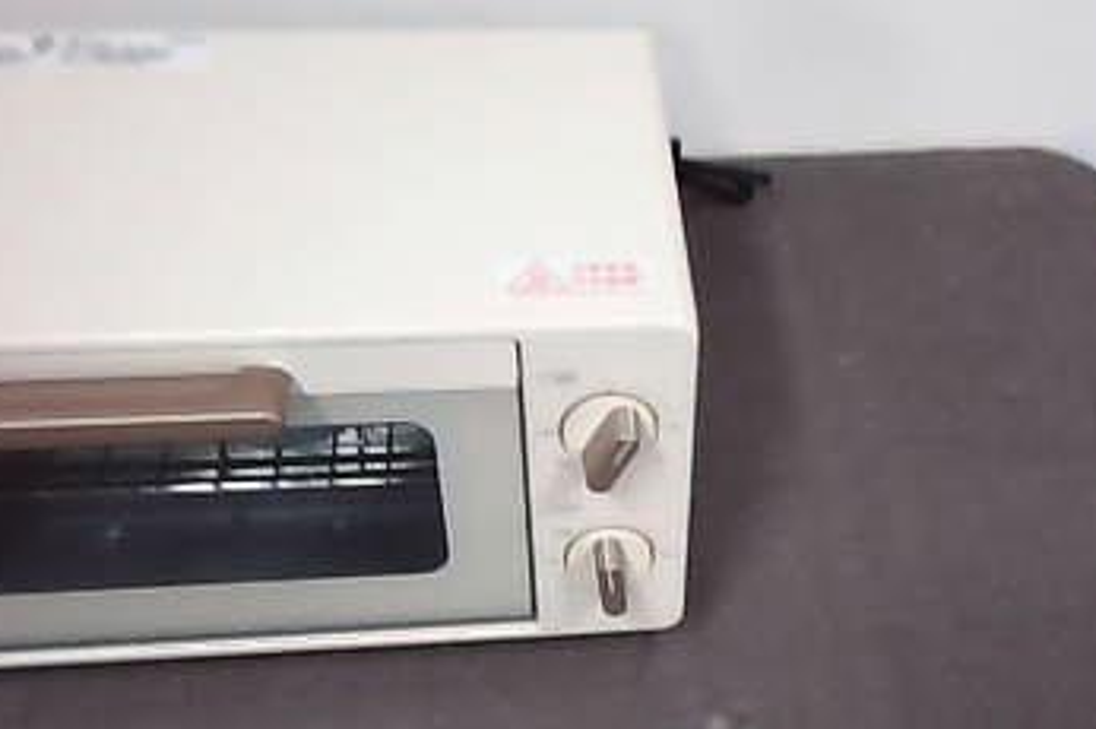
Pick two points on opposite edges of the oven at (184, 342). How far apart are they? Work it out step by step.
Physical size ≈ 26.0 cm
Opposite edges: (178, 34), (192, 656)
Apparent size = √((192 - 178)² + (656 - 34)²) = 622 px
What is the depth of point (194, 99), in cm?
57.4
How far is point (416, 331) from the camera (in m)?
0.489
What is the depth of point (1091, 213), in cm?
91.8
